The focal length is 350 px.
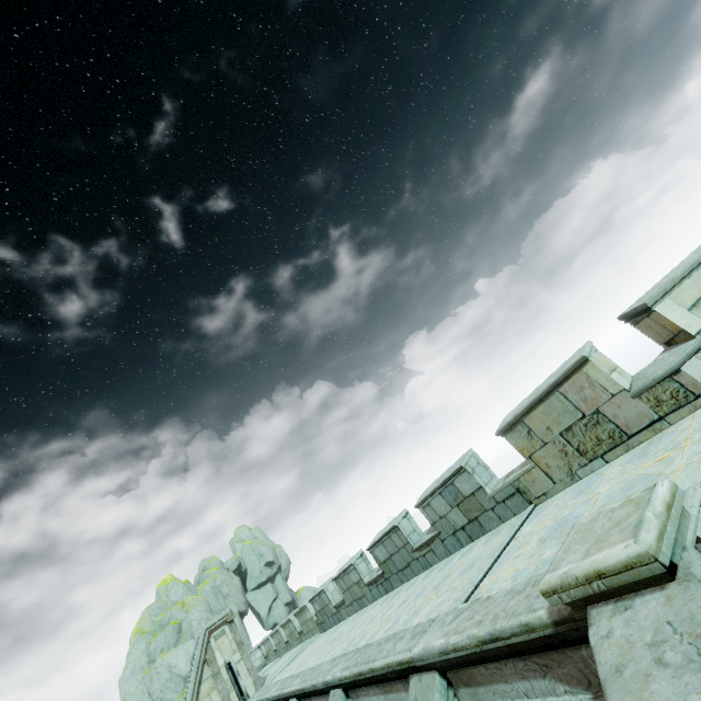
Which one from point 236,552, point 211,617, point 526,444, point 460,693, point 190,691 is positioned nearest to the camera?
point 460,693

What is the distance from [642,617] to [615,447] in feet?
14.1

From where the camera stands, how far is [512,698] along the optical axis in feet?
11.7

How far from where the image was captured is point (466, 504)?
26.5ft

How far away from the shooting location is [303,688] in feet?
26.4

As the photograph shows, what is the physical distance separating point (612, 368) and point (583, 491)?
6.54 feet

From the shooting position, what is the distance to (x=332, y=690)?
6.95 meters

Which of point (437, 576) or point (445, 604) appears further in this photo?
point (437, 576)

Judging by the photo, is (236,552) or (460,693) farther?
(236,552)

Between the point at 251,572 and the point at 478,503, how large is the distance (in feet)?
154

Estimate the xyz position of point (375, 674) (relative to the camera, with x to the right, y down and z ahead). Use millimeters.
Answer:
(373, 4899, 5305)

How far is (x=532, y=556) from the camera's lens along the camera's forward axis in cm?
468

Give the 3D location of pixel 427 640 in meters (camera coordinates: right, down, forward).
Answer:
(0.97, 3.63, 4.39)

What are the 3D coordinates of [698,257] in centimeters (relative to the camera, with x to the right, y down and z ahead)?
(532, -142, 536)

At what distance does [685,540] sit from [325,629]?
17.9m

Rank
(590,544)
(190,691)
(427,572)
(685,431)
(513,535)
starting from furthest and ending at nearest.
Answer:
1. (190,691)
2. (427,572)
3. (513,535)
4. (685,431)
5. (590,544)

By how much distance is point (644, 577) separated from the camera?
85.4 inches

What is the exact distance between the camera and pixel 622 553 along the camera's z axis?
7.38 feet

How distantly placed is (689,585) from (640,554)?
0.24 meters

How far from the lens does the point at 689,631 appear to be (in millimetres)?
1752

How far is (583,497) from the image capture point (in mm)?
5195

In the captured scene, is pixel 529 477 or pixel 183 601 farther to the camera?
pixel 183 601

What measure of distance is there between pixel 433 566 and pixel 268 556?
144 feet
